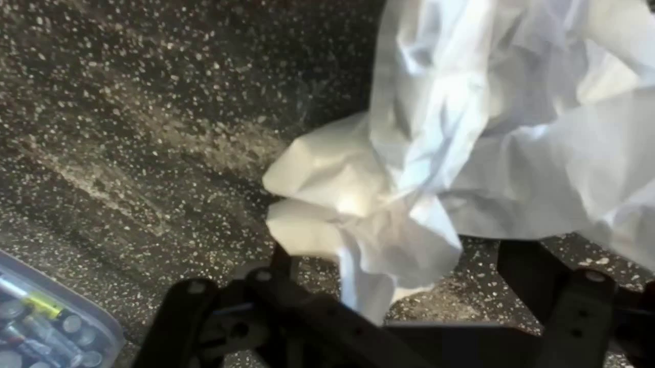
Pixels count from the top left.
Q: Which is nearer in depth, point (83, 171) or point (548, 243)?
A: point (548, 243)
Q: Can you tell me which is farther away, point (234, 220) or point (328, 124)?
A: point (234, 220)
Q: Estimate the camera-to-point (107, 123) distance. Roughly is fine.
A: 7 inches
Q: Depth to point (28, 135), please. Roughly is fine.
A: 7 inches
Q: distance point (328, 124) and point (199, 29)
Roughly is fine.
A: 2 inches
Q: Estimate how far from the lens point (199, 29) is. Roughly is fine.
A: 5 inches
